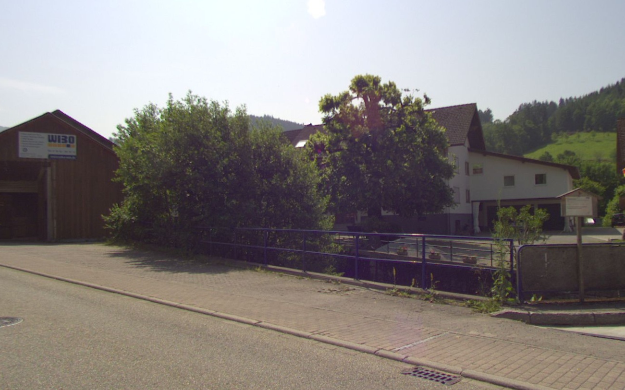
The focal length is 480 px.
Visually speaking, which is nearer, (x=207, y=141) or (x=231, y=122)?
(x=207, y=141)

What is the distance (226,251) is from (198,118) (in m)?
4.93

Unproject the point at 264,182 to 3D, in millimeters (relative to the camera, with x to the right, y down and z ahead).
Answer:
(-1592, -427, 16143)

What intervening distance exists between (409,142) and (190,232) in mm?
17893

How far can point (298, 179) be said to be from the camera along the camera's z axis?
58.8ft

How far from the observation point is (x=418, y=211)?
102 ft

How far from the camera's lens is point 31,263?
15401 millimetres

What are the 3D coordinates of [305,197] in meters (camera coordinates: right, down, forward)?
(-0.22, 0.10, 17.08)

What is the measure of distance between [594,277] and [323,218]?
39.0 ft

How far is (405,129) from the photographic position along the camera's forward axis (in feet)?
115

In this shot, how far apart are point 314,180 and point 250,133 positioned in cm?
304

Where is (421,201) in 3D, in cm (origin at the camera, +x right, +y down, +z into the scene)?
(699, 38, 3045)

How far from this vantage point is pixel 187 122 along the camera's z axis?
60.5 ft

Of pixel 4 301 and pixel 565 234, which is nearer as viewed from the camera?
pixel 4 301

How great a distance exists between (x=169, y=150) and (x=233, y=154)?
7.26 ft

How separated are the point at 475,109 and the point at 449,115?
8.27 ft

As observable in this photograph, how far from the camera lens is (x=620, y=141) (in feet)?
151

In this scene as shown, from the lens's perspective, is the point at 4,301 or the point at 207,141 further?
the point at 207,141

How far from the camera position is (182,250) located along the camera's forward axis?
1910 centimetres

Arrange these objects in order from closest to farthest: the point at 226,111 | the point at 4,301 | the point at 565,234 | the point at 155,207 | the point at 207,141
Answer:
1. the point at 4,301
2. the point at 207,141
3. the point at 226,111
4. the point at 155,207
5. the point at 565,234

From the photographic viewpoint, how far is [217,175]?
15.5 metres

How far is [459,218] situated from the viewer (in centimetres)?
4509

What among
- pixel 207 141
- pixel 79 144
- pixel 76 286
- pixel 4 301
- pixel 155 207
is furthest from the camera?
pixel 79 144
